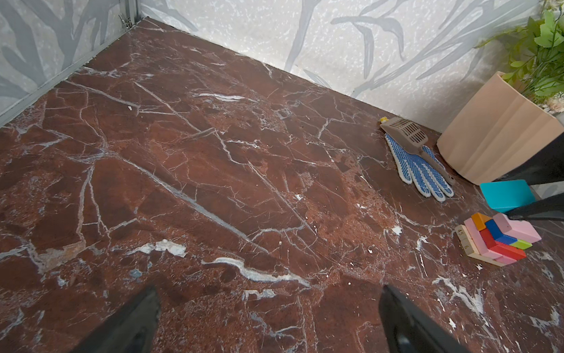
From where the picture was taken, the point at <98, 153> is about 0.267 m away.
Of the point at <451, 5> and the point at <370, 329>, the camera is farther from the point at <451, 5>.
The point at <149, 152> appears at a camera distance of 0.295 m.
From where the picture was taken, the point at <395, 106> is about 0.681 m away.
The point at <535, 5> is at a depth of 0.513 m.
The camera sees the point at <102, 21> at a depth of 0.442 m.
